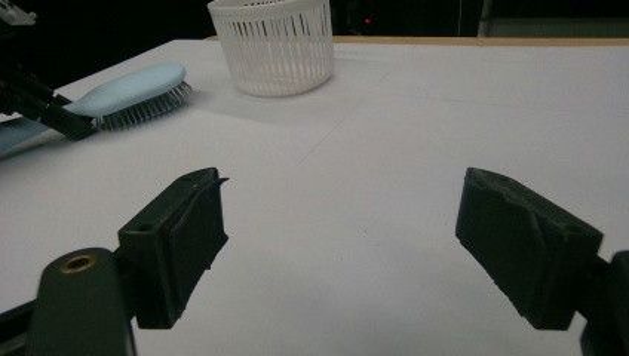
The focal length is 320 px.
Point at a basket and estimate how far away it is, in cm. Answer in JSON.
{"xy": [273, 33], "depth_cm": 30.5}
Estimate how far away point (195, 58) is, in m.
0.531
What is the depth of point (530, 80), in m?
0.300
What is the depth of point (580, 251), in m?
0.064
